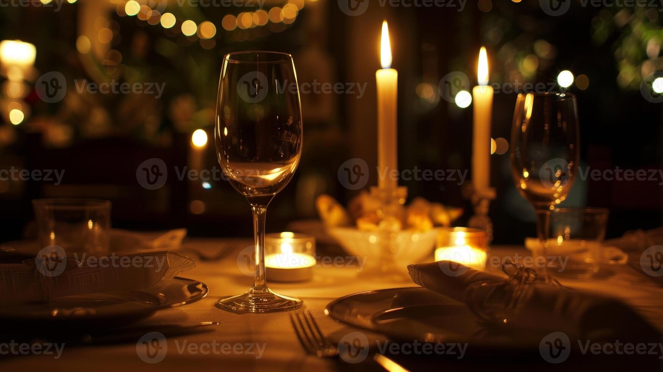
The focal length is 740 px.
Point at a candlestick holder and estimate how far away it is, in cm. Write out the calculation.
Position in the image: (480, 208)
Edge pixels: (470, 183), (488, 244)
Span in pixels = sqrt((488 - 470)^2 + (244 - 183)^2) = 64 px
Physical span ≈ 8.0 cm
Distance = focal length * physical span / span in pixels = 740 * 8.0 / 64 = 92.5 cm
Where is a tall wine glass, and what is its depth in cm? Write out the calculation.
Position in the image: (258, 151)
Edge pixels: (258, 53), (258, 312)
Span in pixels = 312 - 53 = 259 px
Physical span ≈ 23.7 cm
Distance = focal length * physical span / span in pixels = 740 * 23.7 / 259 = 67.7 cm
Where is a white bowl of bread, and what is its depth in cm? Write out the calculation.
Position in the image: (386, 230)
Edge pixels: (322, 220), (449, 224)
Span in pixels = sqrt((449 - 322)^2 + (224 - 220)^2) = 127 px
Physical span ≈ 15.1 cm
Distance = focal length * physical span / span in pixels = 740 * 15.1 / 127 = 88.0 cm
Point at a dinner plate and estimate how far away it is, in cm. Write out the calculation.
Position in the image: (422, 319)
Edge pixels: (331, 303), (538, 341)
Span in pixels = sqrt((538 - 331)^2 + (341 - 303)^2) = 210 px
Physical span ≈ 16.5 cm
Distance = focal length * physical span / span in pixels = 740 * 16.5 / 210 = 58.1 cm
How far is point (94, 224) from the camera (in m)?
0.742
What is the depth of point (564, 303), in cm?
54.3
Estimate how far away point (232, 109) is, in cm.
67.2
